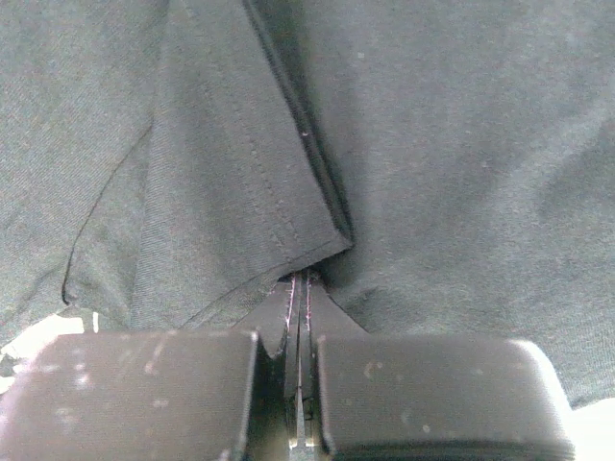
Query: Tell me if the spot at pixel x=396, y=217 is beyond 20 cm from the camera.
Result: No.
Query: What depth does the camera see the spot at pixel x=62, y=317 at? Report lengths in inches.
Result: It's 6.2 in away.
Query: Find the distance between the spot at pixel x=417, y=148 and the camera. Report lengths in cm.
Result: It's 11.7 cm away.
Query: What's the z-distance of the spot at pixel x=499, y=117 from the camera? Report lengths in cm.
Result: Its depth is about 11.4 cm.
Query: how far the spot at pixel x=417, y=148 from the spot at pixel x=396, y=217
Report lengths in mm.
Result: Estimated: 23 mm.
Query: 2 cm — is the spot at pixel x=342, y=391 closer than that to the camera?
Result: No.
